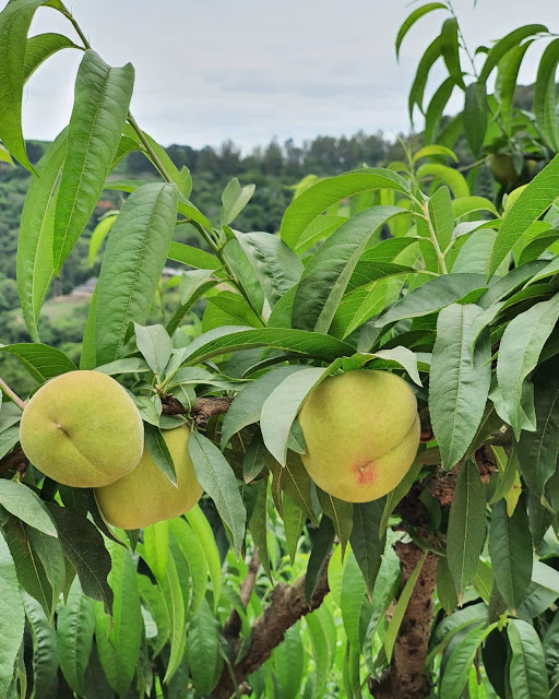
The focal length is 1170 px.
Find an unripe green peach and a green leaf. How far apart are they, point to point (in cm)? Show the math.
Unripe green peach: at (360, 434), depth ~ 60.8 cm
Green leaf: at (91, 145), depth ~ 64.1 cm
Offset in the image plane ~ 21.3 cm
Depth offset = 64.1 - 60.8 = 3.3 cm
Straight-line distance = sqrt(offset in the image plane**2 + depth offset**2) = sqrt(21.3**2 + 3.3**2) = 21.6 cm
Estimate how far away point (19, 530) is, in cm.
63.8
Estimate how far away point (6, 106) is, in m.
0.653
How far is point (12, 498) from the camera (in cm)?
60.0
